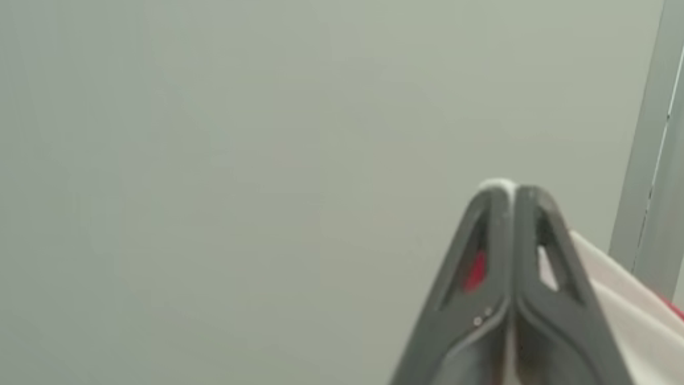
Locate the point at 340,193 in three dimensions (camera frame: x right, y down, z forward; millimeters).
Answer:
(0, 0, 481)

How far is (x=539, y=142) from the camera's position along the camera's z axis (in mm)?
488

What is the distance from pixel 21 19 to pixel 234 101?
135mm

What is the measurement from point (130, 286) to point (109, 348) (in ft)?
0.15

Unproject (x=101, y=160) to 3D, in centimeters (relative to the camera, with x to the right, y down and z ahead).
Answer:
(-15.4, -2.2, 46.4)

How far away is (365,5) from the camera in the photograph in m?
0.46

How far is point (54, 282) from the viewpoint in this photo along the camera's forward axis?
473 millimetres

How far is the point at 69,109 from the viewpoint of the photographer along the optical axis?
458mm

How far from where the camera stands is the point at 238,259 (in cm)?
48.2

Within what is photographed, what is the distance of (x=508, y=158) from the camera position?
488 millimetres

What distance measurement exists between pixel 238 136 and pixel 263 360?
16.3cm

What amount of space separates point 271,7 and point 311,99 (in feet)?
0.22

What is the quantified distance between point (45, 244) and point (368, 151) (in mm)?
218

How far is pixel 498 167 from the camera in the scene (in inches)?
19.22

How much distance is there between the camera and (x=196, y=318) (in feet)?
1.59

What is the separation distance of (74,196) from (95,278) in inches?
2.23

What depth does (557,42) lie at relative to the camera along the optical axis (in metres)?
0.48

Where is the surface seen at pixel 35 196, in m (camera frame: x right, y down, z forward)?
(-0.193, 0.002, 0.464)
